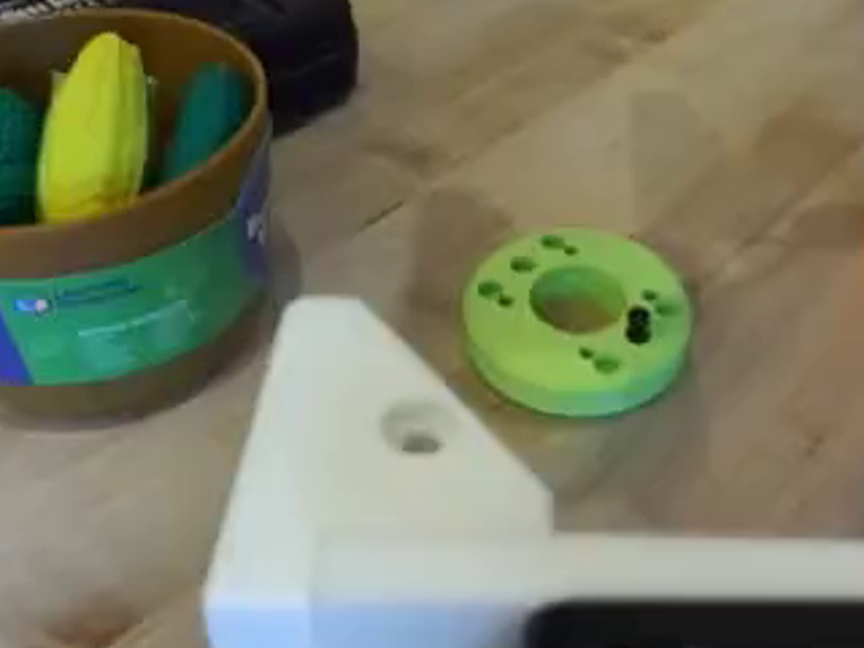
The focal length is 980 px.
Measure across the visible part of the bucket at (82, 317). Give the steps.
Actual size ≈ 15.0 cm
Opposite edges: (36, 22), (59, 418)
Apparent size = √((59 - 36)² + (418 - 22)²) = 397 px
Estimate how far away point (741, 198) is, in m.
0.465
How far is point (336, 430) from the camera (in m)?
0.109
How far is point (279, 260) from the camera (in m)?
0.419
